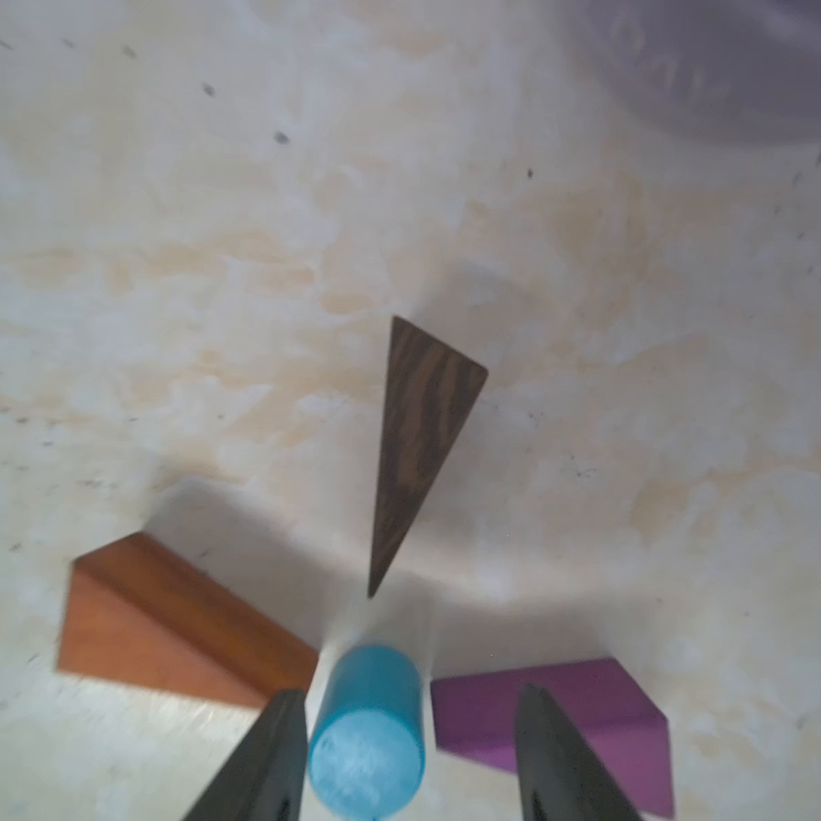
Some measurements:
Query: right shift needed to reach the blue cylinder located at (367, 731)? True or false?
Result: false
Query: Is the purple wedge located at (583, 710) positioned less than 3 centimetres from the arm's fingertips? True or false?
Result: false
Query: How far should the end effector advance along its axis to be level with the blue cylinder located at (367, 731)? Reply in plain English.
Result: The approach depth from the fingertips to the blue cylinder located at (367, 731) is about 0.5 centimetres.
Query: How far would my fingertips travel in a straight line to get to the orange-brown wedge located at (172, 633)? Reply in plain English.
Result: Measured from the fingertips, the orange-brown wedge located at (172, 633) is 6.2 centimetres away.
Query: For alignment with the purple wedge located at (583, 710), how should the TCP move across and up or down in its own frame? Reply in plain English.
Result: To line the gripper up with the purple wedge located at (583, 710) in its own frame, it should move 4.5 centimetres to the right and 2.9 centimetres down.
